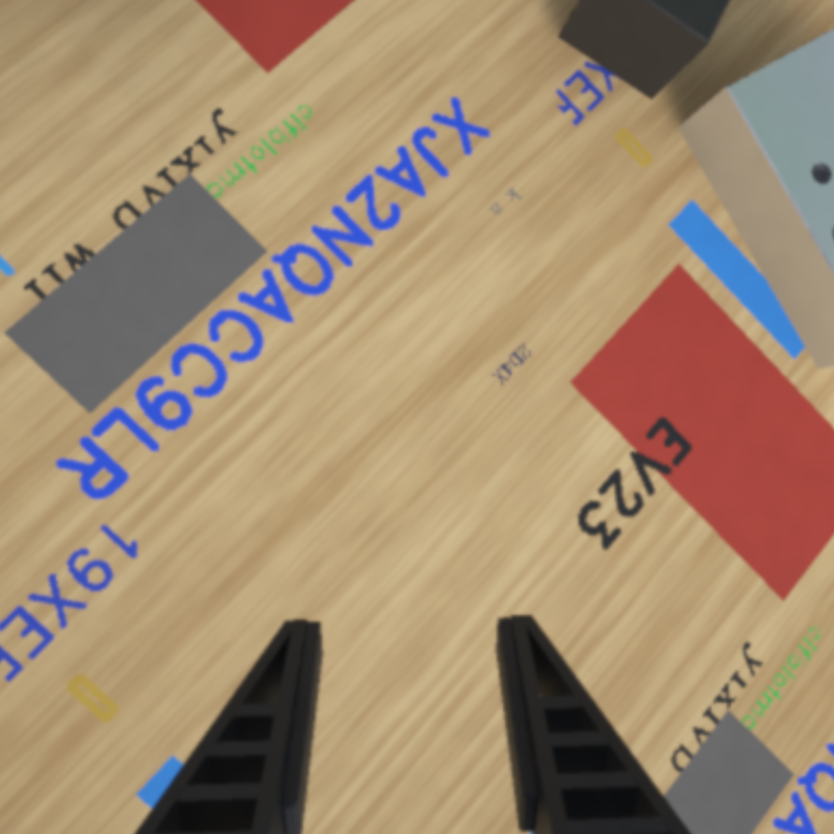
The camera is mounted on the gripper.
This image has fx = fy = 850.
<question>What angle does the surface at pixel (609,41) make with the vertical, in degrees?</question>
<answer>0</answer>
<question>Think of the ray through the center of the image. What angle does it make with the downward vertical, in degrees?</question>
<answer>12</answer>
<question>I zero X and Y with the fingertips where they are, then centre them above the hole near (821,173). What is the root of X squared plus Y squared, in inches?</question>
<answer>6.3</answer>
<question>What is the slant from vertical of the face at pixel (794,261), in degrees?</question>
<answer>0</answer>
